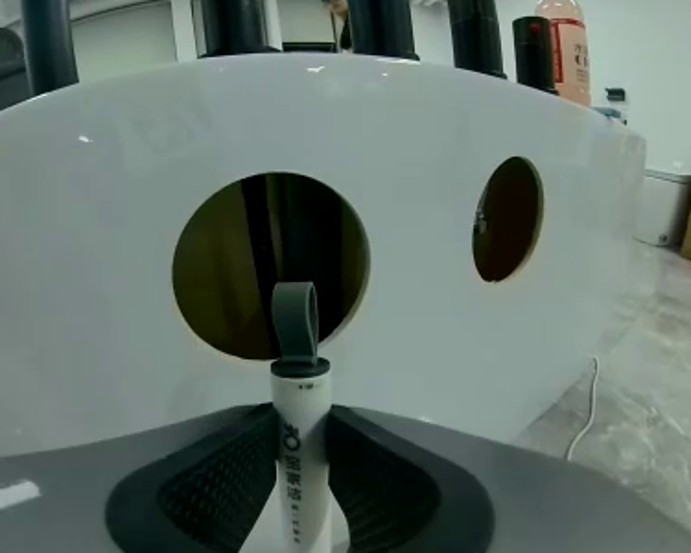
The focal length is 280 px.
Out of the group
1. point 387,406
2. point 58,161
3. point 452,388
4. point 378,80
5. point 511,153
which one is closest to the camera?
point 58,161

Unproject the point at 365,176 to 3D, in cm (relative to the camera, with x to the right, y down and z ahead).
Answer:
(1.1, -5.2, 13.8)

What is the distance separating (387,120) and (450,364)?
0.663 ft

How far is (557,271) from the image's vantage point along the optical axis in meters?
0.28

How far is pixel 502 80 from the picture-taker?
0.16m

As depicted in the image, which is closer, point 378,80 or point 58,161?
point 58,161

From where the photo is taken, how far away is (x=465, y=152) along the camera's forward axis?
16.2 cm

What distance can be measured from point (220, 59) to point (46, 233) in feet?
0.35

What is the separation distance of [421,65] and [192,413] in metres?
0.24

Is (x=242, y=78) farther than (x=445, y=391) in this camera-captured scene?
No

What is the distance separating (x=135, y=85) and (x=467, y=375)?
0.32 m

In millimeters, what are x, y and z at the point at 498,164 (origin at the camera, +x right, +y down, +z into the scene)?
(110, -77, 180)

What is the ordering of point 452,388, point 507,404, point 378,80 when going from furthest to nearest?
1. point 507,404
2. point 452,388
3. point 378,80

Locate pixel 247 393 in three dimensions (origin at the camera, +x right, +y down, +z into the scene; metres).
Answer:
(-0.059, 0.073, 0.158)

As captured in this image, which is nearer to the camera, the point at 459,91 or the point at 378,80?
the point at 378,80

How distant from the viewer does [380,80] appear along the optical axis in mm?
121

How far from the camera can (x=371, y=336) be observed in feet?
0.60

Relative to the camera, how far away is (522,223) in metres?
0.23

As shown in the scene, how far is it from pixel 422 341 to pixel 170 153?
200 mm

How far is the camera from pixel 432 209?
0.17 metres

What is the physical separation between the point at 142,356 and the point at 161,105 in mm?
123

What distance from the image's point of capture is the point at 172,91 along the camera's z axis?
3.31 inches

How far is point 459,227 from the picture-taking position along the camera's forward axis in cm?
18.3
